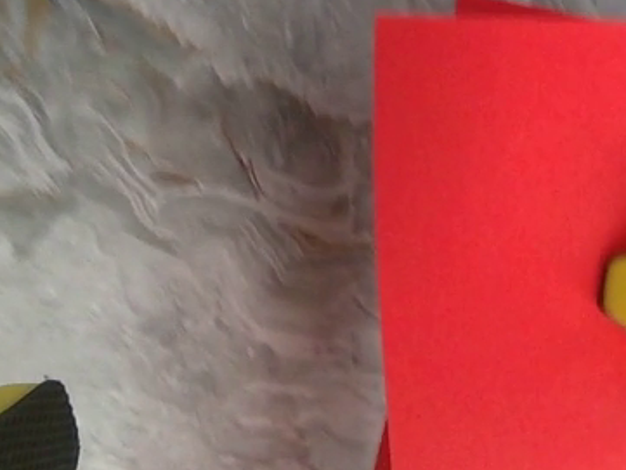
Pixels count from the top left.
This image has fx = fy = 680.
(1) Which is nearer to us in this shot, the sheet seen at column 541, row 306 or the spot at column 304, row 264? Don't guess: give "N/A" if it isn't shown.
Solution: It's the sheet seen at column 541, row 306.
(2) How far into the scene is the spot at column 443, row 226, counting from the camera? Roughly is fine.
Solution: Somewhere near 6 in.
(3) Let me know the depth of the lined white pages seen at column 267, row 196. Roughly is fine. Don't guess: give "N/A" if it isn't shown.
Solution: N/A
